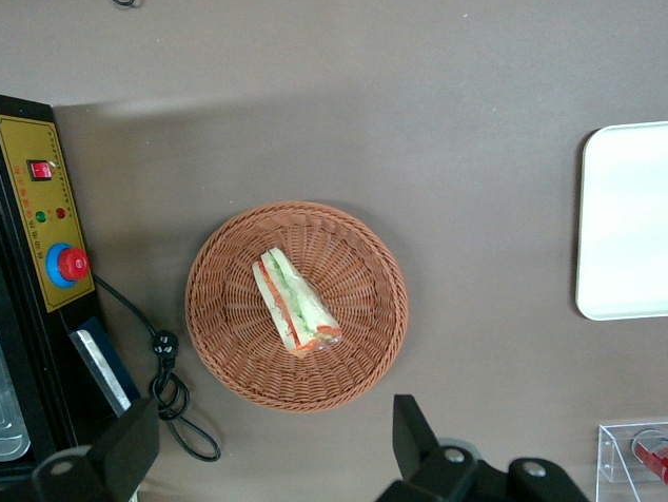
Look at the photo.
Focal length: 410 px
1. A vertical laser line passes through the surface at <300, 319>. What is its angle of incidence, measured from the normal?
43 degrees
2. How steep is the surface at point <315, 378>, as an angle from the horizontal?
44 degrees
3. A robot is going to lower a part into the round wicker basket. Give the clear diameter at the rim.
0.274 m
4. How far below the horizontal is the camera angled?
78 degrees
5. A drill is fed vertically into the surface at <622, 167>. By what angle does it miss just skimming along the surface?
90 degrees
